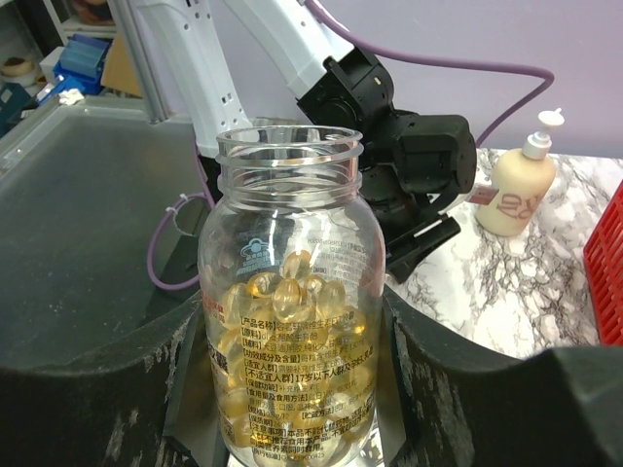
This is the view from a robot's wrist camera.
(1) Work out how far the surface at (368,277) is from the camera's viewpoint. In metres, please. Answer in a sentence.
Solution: I'd estimate 0.093m.
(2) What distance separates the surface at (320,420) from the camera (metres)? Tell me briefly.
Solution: Close to 0.095m.
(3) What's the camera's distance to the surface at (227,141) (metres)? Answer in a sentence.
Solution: That's 0.086m.
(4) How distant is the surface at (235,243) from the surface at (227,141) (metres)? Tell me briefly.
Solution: Approximately 0.023m.
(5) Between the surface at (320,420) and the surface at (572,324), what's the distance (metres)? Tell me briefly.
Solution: 0.521m
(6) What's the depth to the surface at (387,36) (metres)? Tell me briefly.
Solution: About 0.651m.
